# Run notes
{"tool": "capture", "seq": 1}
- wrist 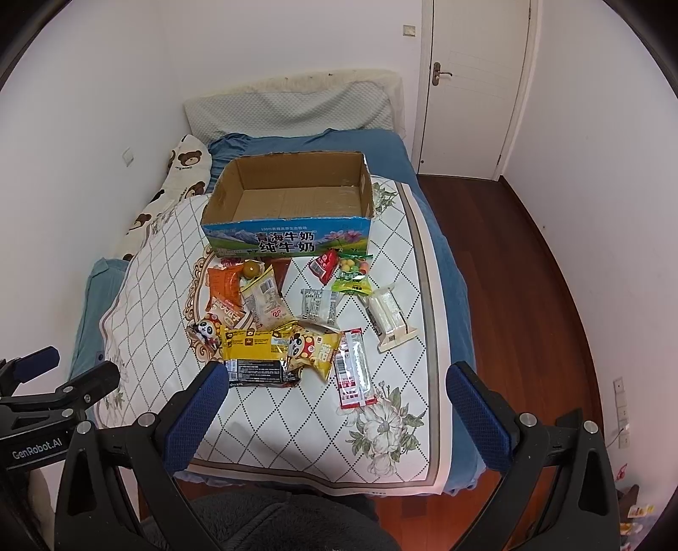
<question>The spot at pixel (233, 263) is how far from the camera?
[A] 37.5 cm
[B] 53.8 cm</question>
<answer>B</answer>
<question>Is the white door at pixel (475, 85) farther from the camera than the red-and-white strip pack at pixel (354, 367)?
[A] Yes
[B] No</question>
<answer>A</answer>
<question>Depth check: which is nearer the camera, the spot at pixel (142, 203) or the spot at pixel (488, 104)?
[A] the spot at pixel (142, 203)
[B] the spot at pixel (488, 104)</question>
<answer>A</answer>
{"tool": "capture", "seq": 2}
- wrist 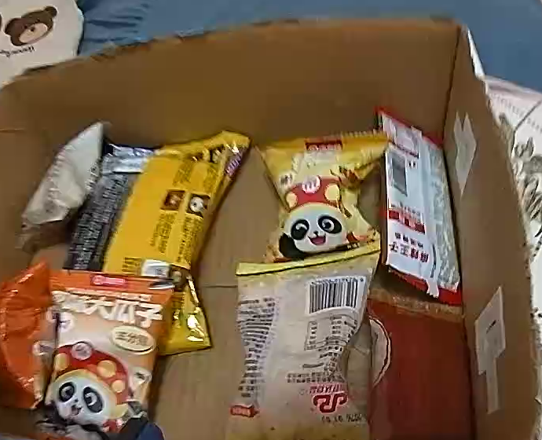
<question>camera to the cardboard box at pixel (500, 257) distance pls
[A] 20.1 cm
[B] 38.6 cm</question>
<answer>A</answer>
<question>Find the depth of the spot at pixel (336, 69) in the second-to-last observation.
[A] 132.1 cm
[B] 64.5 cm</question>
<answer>A</answer>
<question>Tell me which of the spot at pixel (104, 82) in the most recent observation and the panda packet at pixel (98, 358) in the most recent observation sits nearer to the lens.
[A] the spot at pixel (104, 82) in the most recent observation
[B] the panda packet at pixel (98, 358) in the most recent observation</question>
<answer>B</answer>
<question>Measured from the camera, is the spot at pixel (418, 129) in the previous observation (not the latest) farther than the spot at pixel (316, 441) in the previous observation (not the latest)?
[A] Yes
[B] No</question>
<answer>A</answer>
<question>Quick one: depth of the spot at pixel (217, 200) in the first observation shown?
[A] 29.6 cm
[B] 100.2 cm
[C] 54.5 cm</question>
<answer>C</answer>
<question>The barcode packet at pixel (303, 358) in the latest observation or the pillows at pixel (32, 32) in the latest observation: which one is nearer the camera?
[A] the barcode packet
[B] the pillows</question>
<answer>A</answer>
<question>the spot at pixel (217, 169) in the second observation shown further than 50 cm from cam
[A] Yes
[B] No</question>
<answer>B</answer>
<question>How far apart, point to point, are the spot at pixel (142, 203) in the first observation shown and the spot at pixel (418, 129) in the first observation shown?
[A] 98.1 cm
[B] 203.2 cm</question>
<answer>B</answer>
